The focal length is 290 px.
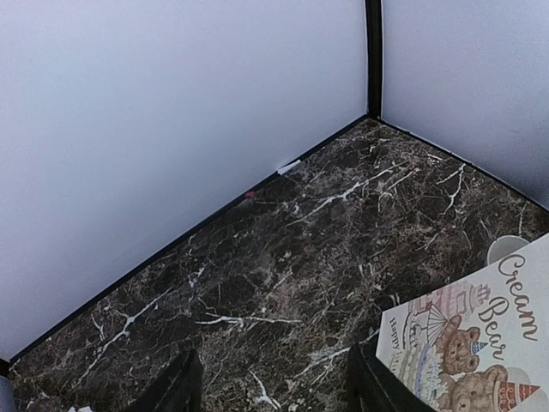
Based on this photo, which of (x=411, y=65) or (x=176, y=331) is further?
(x=411, y=65)

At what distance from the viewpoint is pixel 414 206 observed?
523 mm

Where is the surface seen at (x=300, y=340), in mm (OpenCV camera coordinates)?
(49, 194, 398)

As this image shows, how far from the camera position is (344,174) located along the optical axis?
61.8cm

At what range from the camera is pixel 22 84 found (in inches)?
11.22

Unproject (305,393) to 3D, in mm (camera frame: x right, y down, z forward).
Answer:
(52, 253, 342)

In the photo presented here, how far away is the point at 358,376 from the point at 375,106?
0.84 m

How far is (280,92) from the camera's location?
576 millimetres

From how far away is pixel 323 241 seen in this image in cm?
51.0

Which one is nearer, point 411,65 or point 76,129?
point 76,129

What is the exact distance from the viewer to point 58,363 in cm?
41.1

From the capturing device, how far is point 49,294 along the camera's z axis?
17.77 inches

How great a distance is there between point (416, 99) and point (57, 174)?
81.3 cm

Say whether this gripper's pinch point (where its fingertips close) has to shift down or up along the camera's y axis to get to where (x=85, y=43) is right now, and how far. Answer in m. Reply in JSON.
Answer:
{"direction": "up", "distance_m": 0.285}

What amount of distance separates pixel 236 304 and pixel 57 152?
0.37 meters

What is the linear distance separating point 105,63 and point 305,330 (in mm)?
493

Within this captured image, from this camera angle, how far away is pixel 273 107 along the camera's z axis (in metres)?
0.58

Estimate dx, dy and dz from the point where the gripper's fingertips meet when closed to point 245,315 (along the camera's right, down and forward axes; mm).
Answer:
(-36, 116, 349)

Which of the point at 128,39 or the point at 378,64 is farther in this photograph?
the point at 378,64

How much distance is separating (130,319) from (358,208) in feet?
1.55

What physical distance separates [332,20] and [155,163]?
486 mm

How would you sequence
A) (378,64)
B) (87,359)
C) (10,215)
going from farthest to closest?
(378,64) → (87,359) → (10,215)

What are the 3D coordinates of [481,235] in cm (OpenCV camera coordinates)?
(39.6, 5.3, 44.2)

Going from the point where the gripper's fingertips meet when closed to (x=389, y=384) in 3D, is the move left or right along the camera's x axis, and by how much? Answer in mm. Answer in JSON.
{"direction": "right", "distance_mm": 30}

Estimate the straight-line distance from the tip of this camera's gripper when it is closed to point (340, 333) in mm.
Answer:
344

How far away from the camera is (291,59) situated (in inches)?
21.64

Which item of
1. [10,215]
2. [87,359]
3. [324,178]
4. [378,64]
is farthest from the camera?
[378,64]
